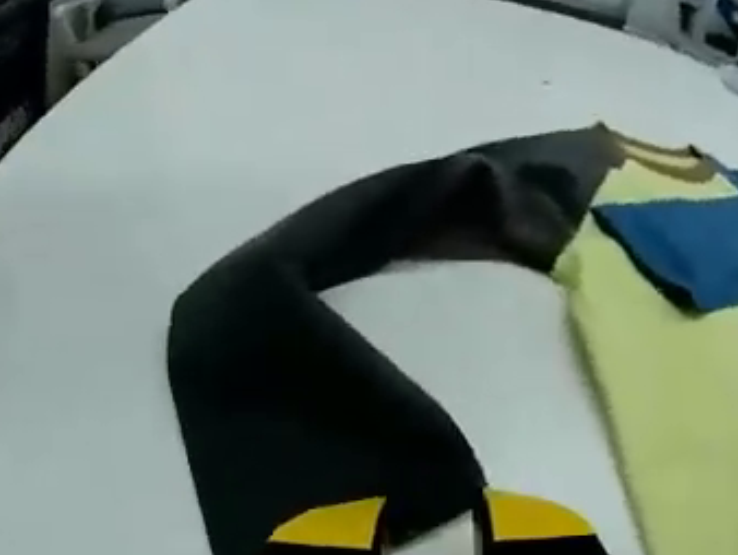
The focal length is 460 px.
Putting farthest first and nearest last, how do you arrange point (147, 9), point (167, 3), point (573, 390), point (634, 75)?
point (147, 9) → point (167, 3) → point (634, 75) → point (573, 390)

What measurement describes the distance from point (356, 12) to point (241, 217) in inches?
20.19

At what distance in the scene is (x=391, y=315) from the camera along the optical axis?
0.624 feet

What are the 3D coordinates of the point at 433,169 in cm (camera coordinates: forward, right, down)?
(20.9, 2.9, -5.0)

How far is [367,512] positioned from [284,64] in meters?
0.404

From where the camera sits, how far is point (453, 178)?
209mm

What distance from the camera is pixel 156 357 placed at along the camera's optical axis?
16.6cm

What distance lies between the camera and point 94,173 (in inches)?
10.03

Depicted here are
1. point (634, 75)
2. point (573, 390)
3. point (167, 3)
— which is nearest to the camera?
point (573, 390)

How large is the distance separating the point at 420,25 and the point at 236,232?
19.42 inches

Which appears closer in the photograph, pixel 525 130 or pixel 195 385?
pixel 195 385

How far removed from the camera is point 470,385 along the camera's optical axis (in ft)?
0.552

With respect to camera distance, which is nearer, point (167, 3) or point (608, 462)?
point (608, 462)

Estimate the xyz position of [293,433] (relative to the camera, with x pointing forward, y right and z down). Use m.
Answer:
(0.140, -0.025, 0.049)

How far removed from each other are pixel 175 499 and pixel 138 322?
0.079m

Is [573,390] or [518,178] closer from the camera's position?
[573,390]

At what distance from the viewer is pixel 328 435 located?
0.139 meters

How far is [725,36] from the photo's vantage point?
215.1 cm

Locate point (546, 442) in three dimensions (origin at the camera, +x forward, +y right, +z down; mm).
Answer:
(151, 63, 60)

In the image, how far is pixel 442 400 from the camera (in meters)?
0.162

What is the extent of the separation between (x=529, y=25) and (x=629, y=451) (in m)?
0.772

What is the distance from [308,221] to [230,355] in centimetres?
6.2

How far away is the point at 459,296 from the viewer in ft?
0.661
